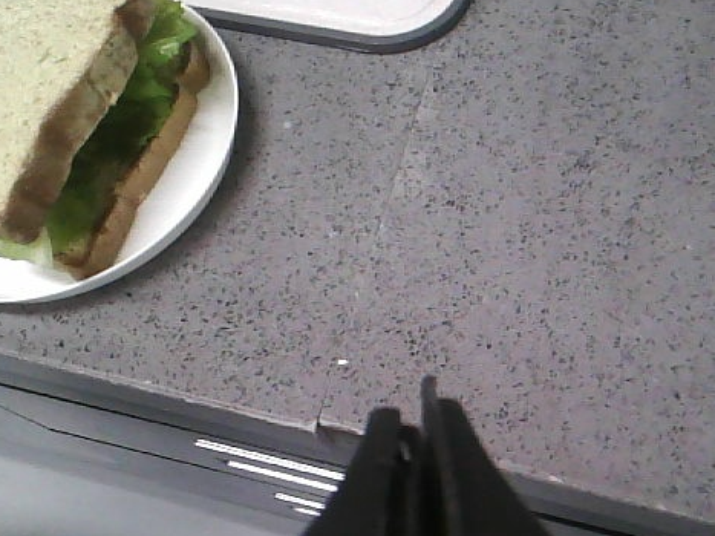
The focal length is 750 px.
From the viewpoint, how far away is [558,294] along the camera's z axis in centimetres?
31.6

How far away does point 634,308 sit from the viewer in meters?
0.309

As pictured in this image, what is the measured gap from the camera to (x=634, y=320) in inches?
12.06

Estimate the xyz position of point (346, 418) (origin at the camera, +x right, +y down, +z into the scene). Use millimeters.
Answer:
(-4, 61, 307)

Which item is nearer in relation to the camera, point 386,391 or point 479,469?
point 479,469

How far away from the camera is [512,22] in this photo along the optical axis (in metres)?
0.385

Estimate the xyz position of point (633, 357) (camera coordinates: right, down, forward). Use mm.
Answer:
(111, 36, 300)

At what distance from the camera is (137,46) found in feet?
1.104

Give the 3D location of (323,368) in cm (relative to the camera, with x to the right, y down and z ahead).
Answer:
(-1.4, 4.2, 31.8)

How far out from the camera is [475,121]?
14.21 inches

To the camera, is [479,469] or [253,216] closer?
[479,469]

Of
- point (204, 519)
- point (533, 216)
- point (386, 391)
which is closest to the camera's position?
point (386, 391)

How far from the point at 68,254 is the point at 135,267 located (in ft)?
0.090

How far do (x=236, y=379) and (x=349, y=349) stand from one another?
49 millimetres

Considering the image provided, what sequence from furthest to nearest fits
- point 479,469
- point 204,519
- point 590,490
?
point 204,519 > point 590,490 > point 479,469

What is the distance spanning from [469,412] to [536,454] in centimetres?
3.0

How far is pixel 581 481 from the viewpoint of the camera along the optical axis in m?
0.283

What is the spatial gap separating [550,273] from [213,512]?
1017 mm

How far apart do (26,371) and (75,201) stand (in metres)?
0.088

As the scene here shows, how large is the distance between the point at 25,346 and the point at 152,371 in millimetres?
61

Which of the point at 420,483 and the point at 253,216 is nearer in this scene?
the point at 420,483

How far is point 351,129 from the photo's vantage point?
370mm

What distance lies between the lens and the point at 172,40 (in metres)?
0.344
